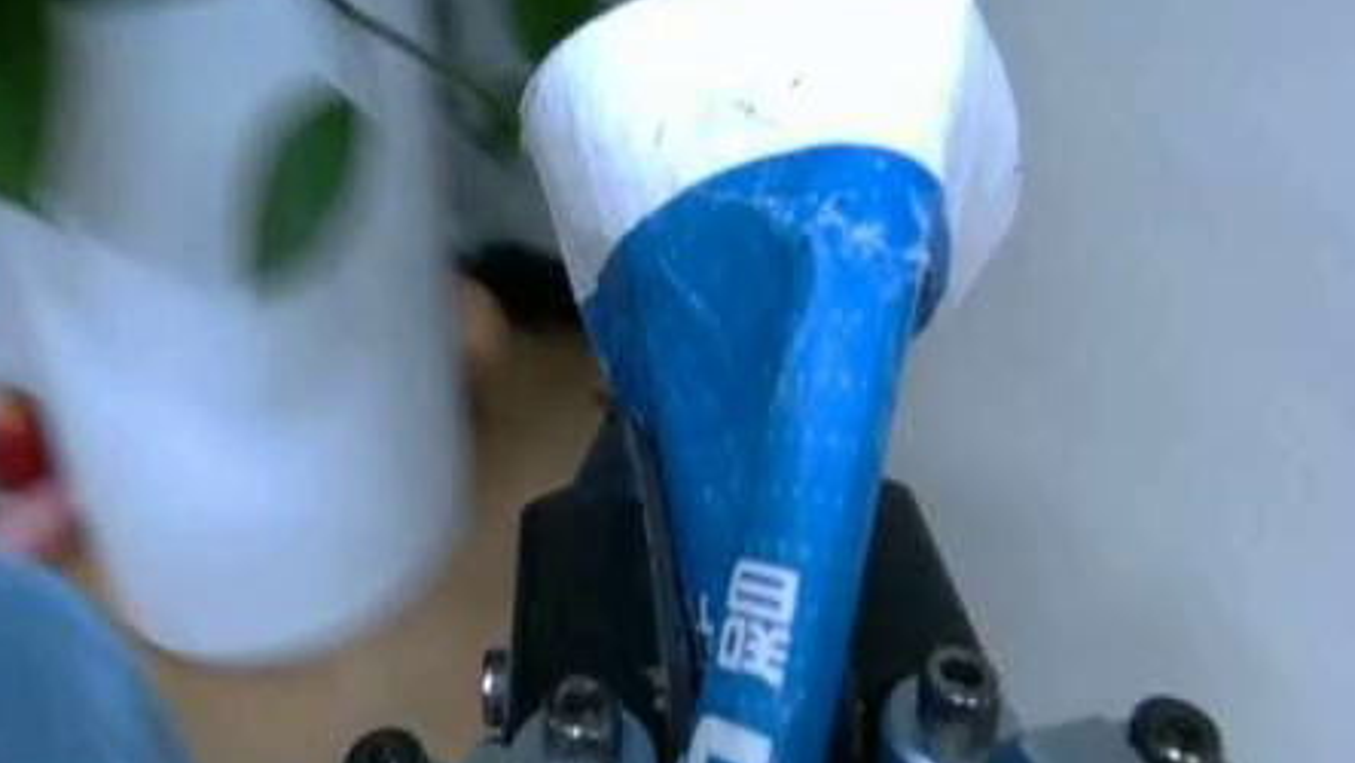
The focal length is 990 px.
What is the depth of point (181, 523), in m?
0.78
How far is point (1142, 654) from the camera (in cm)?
27.9
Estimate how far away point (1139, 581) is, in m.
0.27
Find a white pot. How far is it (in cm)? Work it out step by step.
Position in the image: (263, 441)
Endpoints: (33, 335), (451, 286)
Apparent span = sqrt((451 - 33)^2 + (335 - 286)^2) = 421 px
Actual span: about 31.0 cm
Depth = focal length * actual span / apparent span = 990 * 31.0 / 421 = 72.9 cm
